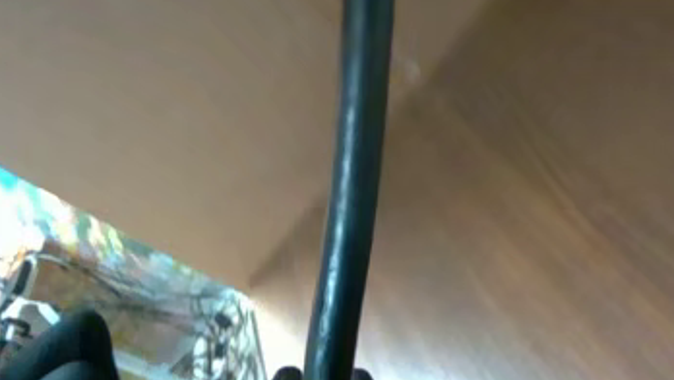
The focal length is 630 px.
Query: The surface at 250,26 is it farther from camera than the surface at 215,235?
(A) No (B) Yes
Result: (A)
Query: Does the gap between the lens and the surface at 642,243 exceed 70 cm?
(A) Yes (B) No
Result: (B)
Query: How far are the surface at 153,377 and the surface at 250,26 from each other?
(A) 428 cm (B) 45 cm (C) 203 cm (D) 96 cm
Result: (C)
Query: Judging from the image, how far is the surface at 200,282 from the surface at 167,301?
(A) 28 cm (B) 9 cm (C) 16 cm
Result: (C)
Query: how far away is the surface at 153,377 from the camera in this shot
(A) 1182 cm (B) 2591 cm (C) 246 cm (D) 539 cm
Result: (C)
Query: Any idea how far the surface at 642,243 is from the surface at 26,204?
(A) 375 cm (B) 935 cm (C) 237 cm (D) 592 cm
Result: (C)
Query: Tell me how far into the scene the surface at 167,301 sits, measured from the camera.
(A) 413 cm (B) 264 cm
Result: (B)
